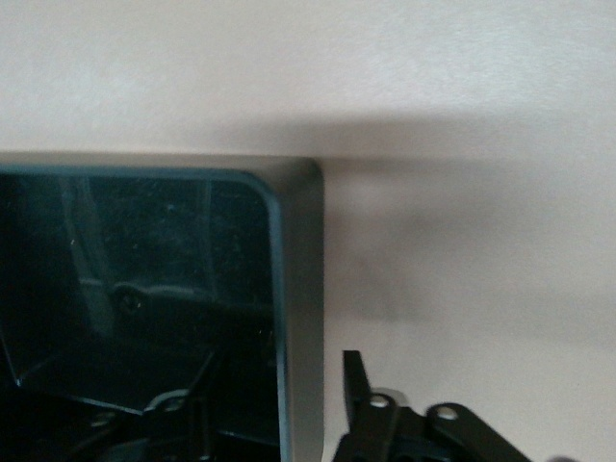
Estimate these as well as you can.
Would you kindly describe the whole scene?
A dark, open container with smooth, slightly shiny inner sides fills the lower left of the view, and its outer side casts a soft shadow on a plain pale beige surface. Black gripper parts with small metal fasteners reach in from the bottom, one over the container and one to the right of it. The image is somewhat dim and blurry, and no other distinct objects can be made out.
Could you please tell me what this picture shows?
The picture shows part of a dark, open box-like container with a rounded corner against a plain pale surface, with black gripper parts along the bottom edge.
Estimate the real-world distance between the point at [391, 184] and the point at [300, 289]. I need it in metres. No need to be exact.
0.08 m.
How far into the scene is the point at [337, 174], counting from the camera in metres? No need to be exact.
0.22 m.
